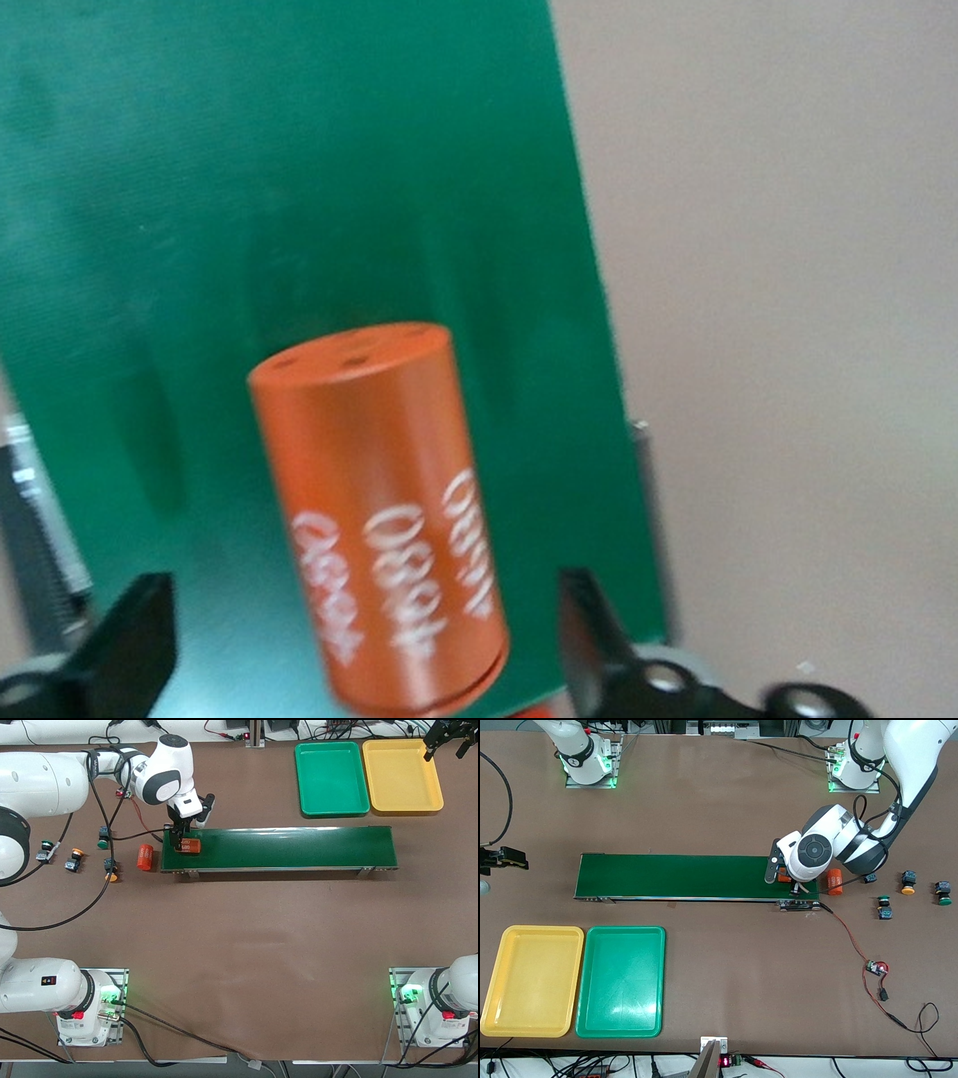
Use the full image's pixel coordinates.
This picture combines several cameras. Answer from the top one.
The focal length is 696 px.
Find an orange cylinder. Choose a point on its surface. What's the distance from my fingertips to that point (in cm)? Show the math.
Where the fingertips would meet: pixel (370, 590), depth ~ 16.4 cm
Orange cylinder: pixel (382, 518), depth ~ 14.1 cm
Forward = object depth - fingertip depth = 14.1 - 16.4 = -2.3 cm
Right of the fingertips ~ 0.4 cm
Down from the fingertips ~ -2.4 cm
Straight-line distance = sqrt(forward**2 + right**2 + down**2) = sqrt((-2.3)**2 + 0.4**2 + (-2.4)**2) = 3.3 cm
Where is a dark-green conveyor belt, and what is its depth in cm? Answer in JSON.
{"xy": [285, 161], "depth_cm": 16.2}
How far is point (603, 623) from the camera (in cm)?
12.5
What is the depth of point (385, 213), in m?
0.17
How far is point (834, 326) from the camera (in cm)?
29.7
